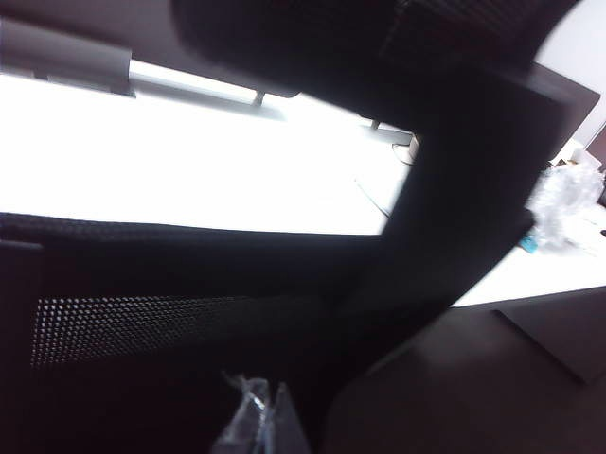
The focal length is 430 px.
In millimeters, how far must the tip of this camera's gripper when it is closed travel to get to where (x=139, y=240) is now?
94

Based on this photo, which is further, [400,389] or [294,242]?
[400,389]

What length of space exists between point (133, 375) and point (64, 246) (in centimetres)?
11.8

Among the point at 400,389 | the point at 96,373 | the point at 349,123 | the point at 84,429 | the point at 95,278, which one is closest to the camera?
the point at 95,278

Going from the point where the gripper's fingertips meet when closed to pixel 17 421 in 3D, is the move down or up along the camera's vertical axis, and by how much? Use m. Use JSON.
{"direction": "down", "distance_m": 0.068}

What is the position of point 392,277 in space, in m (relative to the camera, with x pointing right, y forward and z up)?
(0.044, 0.231, -0.027)

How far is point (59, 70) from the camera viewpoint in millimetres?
764

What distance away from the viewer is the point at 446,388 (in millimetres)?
1613

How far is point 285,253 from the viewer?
0.638ft

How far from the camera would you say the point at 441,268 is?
24.3 cm

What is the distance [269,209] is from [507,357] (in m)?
1.692

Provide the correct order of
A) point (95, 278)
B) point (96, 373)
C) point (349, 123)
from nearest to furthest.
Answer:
point (95, 278) < point (96, 373) < point (349, 123)

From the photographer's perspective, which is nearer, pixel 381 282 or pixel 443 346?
pixel 381 282

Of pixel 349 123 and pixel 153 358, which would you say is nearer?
pixel 153 358

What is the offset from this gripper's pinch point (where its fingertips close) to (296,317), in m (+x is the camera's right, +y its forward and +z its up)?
(0.001, 0.157, -0.015)

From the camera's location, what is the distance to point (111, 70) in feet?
2.701

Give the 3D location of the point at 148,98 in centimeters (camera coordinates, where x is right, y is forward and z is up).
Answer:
(-30.9, 81.9, 24.6)

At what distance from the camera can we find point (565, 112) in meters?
0.204

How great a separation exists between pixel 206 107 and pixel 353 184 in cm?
34.9

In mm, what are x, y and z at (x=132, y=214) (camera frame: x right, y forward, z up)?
(-221, 533, 17)

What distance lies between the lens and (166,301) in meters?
0.197

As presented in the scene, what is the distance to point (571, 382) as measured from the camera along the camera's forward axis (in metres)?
1.975

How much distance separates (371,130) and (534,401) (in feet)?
4.351

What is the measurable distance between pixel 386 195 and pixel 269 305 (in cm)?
71.7

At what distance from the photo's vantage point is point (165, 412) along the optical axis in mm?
304

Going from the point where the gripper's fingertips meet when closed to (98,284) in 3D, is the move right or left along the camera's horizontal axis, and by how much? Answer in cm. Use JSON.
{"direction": "left", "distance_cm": 7.5}

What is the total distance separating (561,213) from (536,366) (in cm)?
118.2
